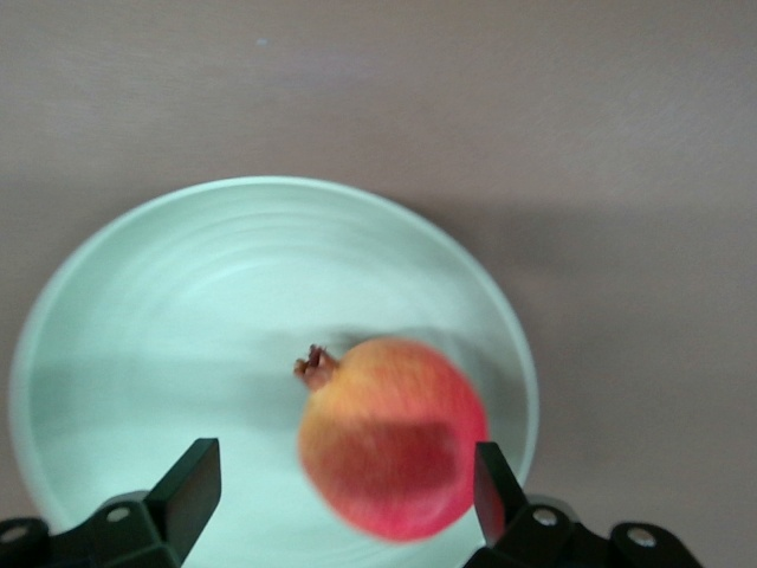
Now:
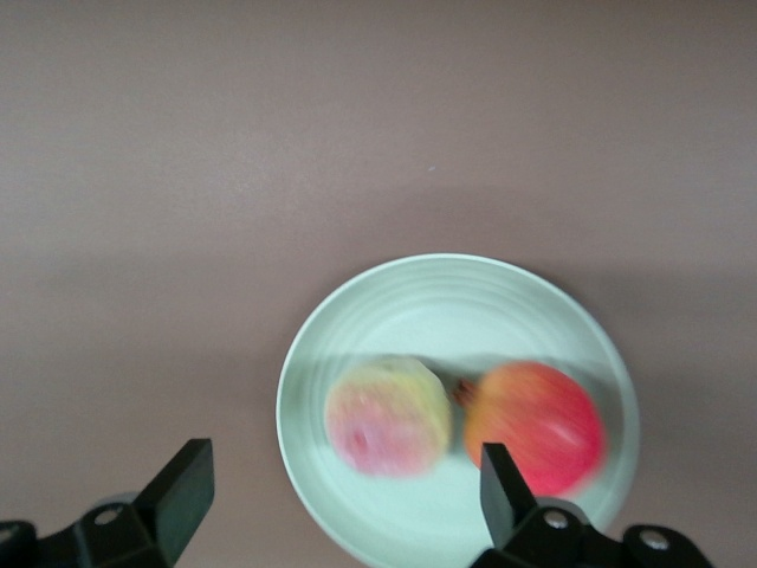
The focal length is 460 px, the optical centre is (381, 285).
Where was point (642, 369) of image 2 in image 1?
[550, 344]
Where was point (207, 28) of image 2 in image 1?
out of view
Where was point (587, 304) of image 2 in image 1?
[485, 258]
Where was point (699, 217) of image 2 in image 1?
[634, 139]
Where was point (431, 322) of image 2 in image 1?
[265, 282]
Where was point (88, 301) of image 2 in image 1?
out of view
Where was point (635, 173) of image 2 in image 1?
[558, 70]
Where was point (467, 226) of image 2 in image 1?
[319, 138]
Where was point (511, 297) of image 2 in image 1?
[380, 246]
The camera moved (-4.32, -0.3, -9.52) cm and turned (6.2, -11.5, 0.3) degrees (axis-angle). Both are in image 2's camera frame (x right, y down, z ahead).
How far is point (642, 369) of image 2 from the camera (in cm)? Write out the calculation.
Same point in image 1: (550, 344)
Lens distortion: small
With the camera's turn undone = (550, 344) rotated by (-6.2, 11.5, -0.3) degrees = (671, 403)
Disparity in y = 403 − 369 = 34 px
Pixels from centre = 403 − 285 = 118 px
Depth = (focal length × move down − pixels from centre × move ahead) ÷ disparity = (460 × (-0.3) − 118 × (-9.52)) ÷ 34 = (-138 − (-1123.36)) ÷ 34 = 985.36 ÷ 34 = 29.0 cm
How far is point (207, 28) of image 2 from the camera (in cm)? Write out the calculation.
Same point in image 1: out of view, so can't triangulate
Depth ≈ 30.9 cm
